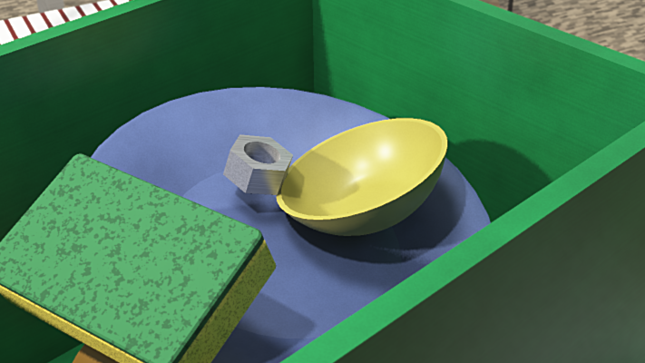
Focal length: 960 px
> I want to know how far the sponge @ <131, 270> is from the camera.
422 millimeters
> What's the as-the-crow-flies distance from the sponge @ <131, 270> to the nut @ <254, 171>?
116 millimeters
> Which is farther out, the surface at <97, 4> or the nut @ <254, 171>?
The surface at <97, 4>
